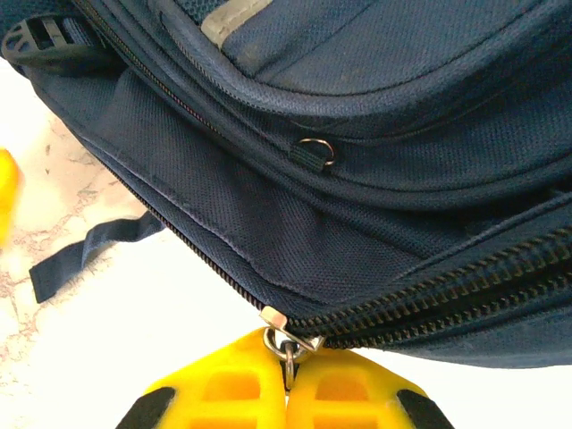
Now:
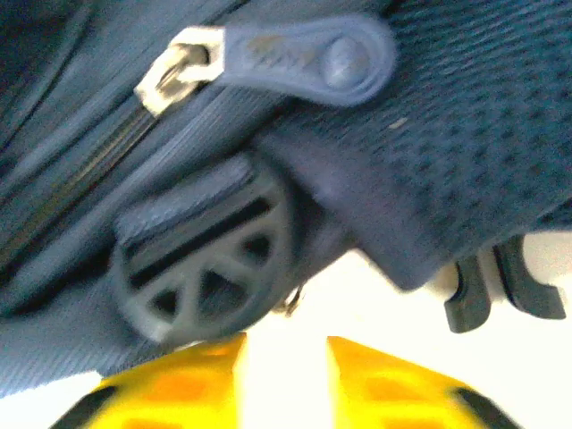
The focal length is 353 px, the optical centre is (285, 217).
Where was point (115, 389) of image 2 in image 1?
on the gripper
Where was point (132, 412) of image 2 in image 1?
on the gripper
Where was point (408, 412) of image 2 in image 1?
on the gripper
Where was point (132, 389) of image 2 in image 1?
on the gripper
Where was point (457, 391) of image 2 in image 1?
on the gripper
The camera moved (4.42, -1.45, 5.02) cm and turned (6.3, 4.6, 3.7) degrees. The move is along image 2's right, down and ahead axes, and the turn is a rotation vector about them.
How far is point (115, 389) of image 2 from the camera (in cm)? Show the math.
Same point in image 1: it moves with the camera, so can't triangulate
Estimated depth ~ 6.3 cm
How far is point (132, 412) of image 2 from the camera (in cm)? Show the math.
Same point in image 1: it moves with the camera, so can't triangulate
Estimated depth ~ 5.8 cm
